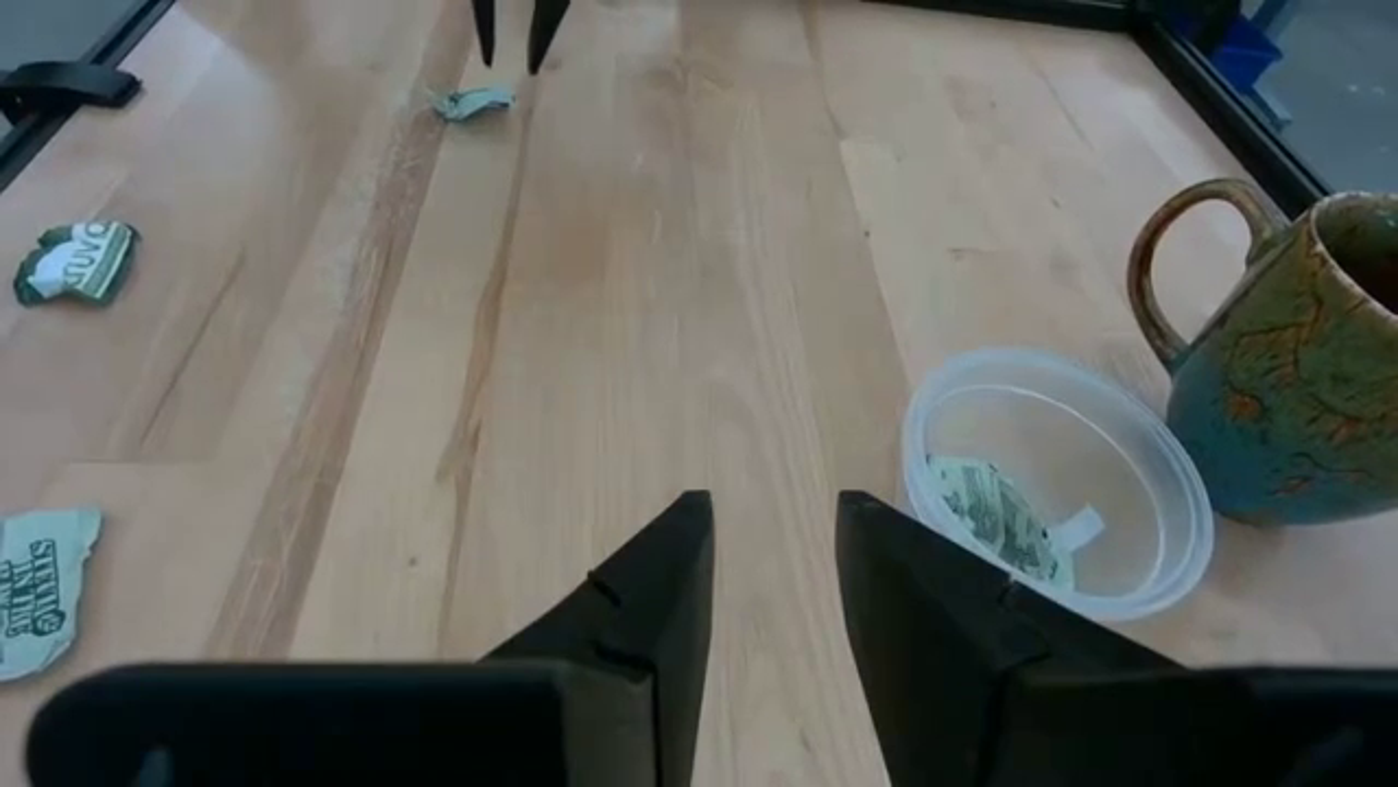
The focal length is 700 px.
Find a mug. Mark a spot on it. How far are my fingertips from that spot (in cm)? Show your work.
Where the fingertips would meet: at (775, 519), depth ≈ 10.9 cm
Mug: at (1283, 394), depth ≈ 24.2 cm
Forward = object depth - fingertip depth = 24.2 - 10.9 = 13.3 cm
Right of the fingertips ≈ 19.0 cm
Down from the fingertips ≈ -2.0 cm
Straight-line distance = √(forward² + right² + down²) = √(13.3² + 19.0² + (-2.0)²) = 23.3 cm
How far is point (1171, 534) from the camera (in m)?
0.23
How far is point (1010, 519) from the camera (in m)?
0.27
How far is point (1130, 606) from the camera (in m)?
0.21
